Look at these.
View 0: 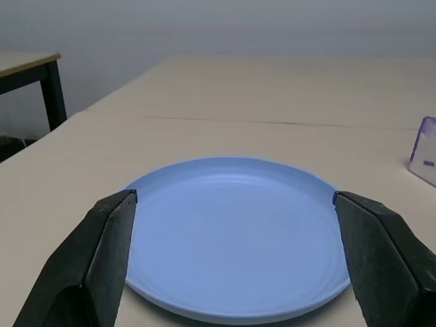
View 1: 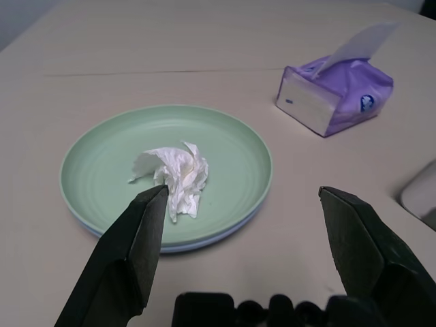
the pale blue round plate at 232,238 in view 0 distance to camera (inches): 10.4
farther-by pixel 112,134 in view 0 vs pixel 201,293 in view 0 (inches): 10.2
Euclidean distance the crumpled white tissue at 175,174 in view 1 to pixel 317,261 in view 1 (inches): 5.1
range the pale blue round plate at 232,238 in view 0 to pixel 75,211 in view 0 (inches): 5.6
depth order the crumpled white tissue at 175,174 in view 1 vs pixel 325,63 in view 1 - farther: pixel 325,63 in view 1
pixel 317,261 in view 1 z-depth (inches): 8.1
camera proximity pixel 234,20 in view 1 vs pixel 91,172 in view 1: pixel 91,172 in view 1
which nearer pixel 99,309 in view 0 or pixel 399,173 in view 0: pixel 99,309 in view 0
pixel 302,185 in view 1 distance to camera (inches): 10.6
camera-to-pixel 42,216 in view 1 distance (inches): 8.8
